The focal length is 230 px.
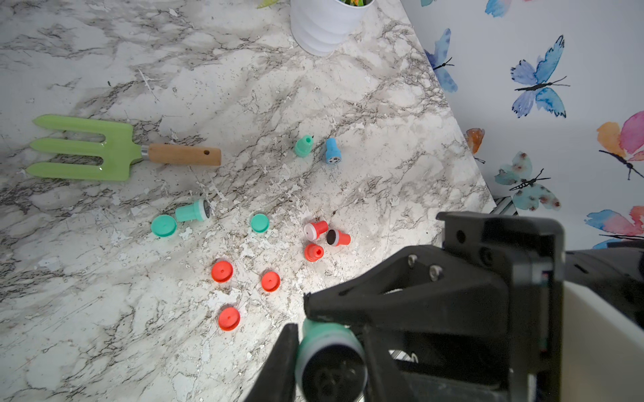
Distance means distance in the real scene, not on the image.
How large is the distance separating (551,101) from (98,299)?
2.695 ft

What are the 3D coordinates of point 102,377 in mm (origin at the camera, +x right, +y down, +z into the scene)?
(-241, 175, 244)

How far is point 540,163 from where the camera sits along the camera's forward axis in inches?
20.92

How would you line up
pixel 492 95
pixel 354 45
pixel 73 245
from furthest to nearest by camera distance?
pixel 492 95 > pixel 354 45 > pixel 73 245

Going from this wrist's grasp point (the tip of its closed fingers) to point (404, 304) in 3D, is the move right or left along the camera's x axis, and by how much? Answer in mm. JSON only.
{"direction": "right", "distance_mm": 30}

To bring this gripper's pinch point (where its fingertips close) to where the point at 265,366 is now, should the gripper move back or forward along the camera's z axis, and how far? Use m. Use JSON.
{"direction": "back", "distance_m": 0.026}

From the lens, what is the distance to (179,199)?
29.8 cm

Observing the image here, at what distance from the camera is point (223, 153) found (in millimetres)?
330

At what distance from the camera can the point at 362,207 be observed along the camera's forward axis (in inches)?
16.42

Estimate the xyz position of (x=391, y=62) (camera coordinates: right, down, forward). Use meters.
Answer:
(0.151, -0.304, 0.513)

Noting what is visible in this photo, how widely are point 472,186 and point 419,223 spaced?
20.8 cm

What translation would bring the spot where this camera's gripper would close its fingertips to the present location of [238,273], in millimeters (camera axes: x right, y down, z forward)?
(-120, 39, 219)

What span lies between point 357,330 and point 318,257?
24.1 cm

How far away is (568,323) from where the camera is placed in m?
0.082

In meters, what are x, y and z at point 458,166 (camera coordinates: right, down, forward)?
(0.324, -0.087, 0.551)

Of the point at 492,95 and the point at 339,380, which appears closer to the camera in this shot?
the point at 339,380

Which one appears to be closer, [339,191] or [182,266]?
[182,266]

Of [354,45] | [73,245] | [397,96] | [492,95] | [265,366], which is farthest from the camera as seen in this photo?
[492,95]

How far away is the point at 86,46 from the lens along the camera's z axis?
282 mm

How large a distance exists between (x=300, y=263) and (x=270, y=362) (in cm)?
28.5

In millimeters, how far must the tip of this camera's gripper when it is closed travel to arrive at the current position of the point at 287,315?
263

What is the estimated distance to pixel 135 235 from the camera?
0.274 metres

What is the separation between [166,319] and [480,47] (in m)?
0.781

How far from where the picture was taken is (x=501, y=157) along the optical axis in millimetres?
592

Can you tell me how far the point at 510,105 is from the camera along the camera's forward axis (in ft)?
1.749

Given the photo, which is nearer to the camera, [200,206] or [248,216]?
[200,206]

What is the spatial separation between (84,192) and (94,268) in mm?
82
